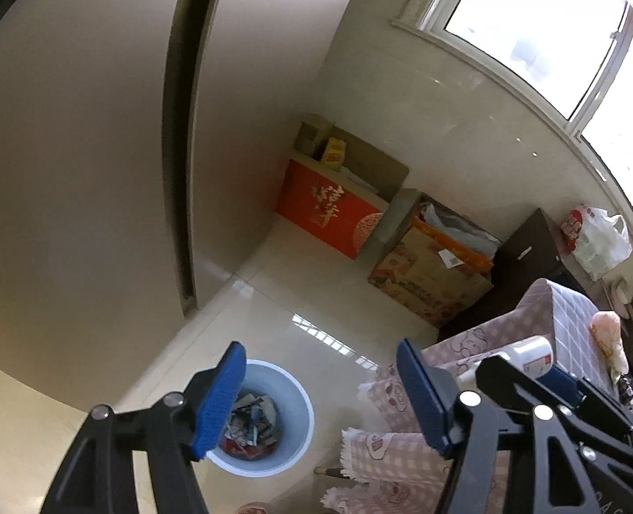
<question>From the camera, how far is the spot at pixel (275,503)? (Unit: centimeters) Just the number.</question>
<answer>50.6</answer>
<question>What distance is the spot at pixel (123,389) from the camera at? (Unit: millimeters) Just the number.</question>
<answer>535</answer>
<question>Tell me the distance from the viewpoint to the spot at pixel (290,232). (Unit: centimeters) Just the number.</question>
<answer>116.4</answer>
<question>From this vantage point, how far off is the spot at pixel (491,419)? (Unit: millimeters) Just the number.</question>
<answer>56</answer>
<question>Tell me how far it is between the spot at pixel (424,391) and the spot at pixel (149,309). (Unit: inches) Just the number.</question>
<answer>23.9</answer>
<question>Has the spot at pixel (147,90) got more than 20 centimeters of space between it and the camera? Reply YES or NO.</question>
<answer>YES</answer>
